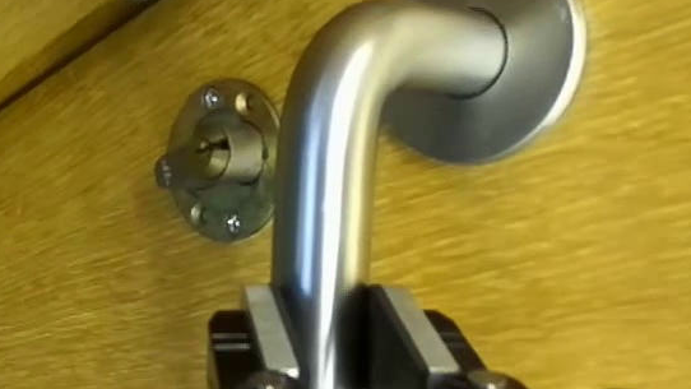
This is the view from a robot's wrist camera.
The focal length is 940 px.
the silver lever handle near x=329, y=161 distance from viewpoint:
16.6 centimeters
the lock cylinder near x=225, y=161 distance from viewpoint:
24.7 centimeters
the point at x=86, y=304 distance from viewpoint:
30.7 centimeters
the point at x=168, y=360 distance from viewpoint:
28.2 centimeters
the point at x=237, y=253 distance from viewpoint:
26.2 centimeters
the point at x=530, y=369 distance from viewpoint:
22.0 centimeters
